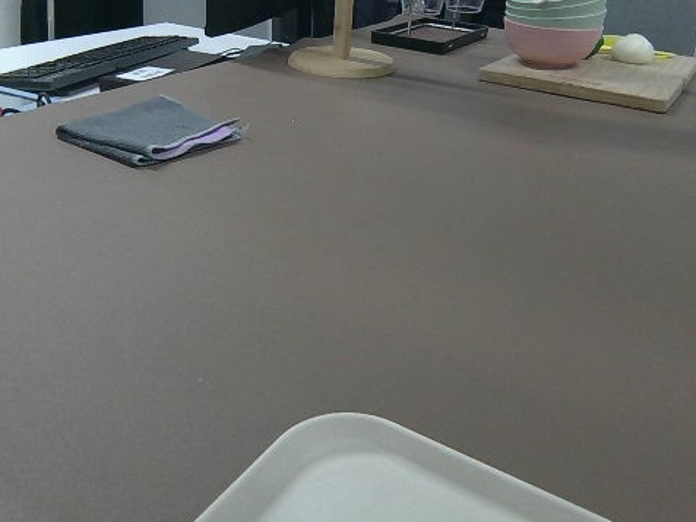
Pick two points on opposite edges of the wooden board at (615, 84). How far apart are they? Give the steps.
Actual span ≈ 23.8 cm
Edges: (502, 84), (686, 84)
Apparent span = 686 - 502 = 184 px
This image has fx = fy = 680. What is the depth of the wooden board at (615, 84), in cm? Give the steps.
Distance = focal length * actual span / apparent span = 680 * 23.8 / 184 = 88.0 cm
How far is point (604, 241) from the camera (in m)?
0.479
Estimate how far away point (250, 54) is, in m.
0.982
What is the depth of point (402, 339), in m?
0.359
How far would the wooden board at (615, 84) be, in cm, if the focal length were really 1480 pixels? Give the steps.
Distance = focal length * actual span / apparent span = 1480 * 23.8 / 184 = 191.4 cm
